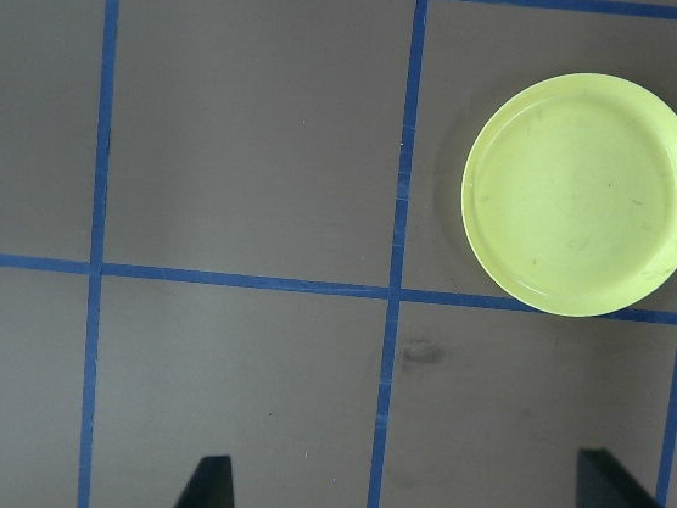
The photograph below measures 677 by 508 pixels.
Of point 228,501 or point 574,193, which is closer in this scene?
point 228,501

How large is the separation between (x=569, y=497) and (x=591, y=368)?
111 mm

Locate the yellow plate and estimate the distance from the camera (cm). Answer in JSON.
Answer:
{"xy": [581, 195], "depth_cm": 43.9}

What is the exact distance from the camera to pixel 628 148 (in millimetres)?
433

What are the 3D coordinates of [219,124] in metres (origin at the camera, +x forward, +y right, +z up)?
(0.452, -0.094, 0.103)

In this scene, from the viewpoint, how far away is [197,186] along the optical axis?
0.46 metres

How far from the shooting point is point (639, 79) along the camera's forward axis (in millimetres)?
432

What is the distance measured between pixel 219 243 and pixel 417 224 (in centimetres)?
16.0

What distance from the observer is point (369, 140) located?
447mm

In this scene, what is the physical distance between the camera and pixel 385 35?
440 mm

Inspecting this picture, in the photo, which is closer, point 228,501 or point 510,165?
point 228,501

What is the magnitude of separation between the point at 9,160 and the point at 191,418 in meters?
0.26

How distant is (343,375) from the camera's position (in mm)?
464

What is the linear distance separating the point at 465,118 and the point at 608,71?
0.12 m

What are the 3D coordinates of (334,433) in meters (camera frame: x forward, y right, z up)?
(0.468, -0.003, -0.149)

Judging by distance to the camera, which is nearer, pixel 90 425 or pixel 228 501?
pixel 228 501

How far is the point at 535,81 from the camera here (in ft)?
1.43

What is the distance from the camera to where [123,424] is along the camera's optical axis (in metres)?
0.48
